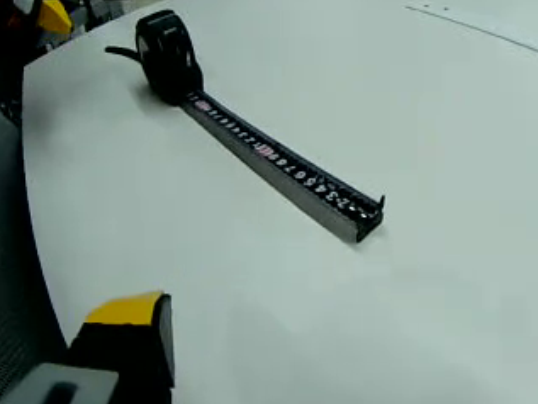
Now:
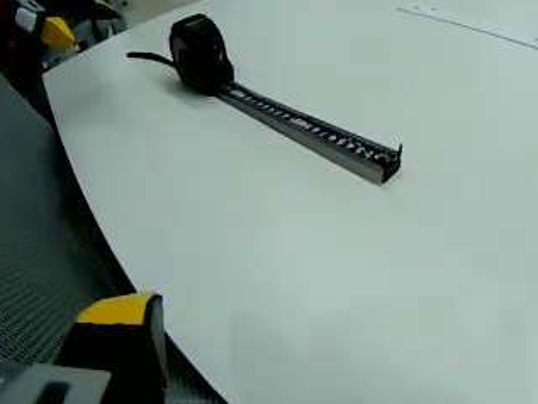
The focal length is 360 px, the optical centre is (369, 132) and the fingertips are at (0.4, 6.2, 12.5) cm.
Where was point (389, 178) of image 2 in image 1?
[365, 237]
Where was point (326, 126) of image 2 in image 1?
[295, 158]
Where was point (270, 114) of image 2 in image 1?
[234, 135]
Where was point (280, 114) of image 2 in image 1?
[245, 137]
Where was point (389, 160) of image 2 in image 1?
[366, 216]
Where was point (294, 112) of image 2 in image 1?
[260, 136]
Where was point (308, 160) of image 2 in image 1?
[272, 200]
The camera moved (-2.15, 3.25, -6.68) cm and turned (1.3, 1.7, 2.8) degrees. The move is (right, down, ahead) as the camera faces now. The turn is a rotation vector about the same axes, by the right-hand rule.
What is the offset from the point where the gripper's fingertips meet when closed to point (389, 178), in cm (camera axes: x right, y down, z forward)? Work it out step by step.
Match in image 1: (365, 237)
Lens distortion: small
With the camera's turn undone = (365, 237) rotated by (-1.3, -1.7, -2.8) degrees = (360, 246)
Parallax in y = 246 - 178 = 68 px
Pixels from centre = 246 - 132 = 114 px
Depth = (focal length * move down - pixels from centre * move ahead) / parallax = (360 * 3.25 - 114 * (-6.68)) / 68 = (1170 - (-761.52)) / 68 = 1931.52 / 68 = 28.4 cm
Right of the camera = (x - centre x) * depth / focal length = (389 - 369) * 28.4 / 360 = 1.6 cm
Down from the camera = (y - centre y) * depth / focal length = (178 - 132) * 28.4 / 360 = 3.6 cm
From the fingertips = (right, down, depth) - fingertips = (1.6, 3.6, 28.4) - (0.4, 6.2, 12.5) = (1.2, -2.6, 15.9) cm
Would the fingertips close on that exact spot? no
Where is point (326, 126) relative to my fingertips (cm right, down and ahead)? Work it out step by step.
Match in image 1: (295, 158)
Lens distortion: small
With the camera's turn undone = (295, 158) rotated by (-1.3, -1.7, -2.8) degrees = (285, 170)
Parallax in y = 170 - 126 = 44 px
Pixels from centre = 170 - 132 = 38 px
Depth = (focal length * move down - pixels from centre * move ahead) / parallax = (360 * 3.25 - 38 * (-6.68)) / 44 = (1170 - (-253.84)) / 44 = 1423.84 / 44 = 32.4 cm
Right of the camera = (x - centre x) * depth / focal length = (326 - 369) * 32.4 / 360 = -3.9 cm
Down from the camera = (y - centre y) * depth / focal length = (126 - 132) * 32.4 / 360 = -0.5 cm
From the fingertips = (right, down, depth) - fingertips = (-3.9, -0.5, 32.4) - (0.4, 6.2, 12.5) = (-4.3, -6.7, 19.9) cm
Would the fingertips close on that exact spot? no
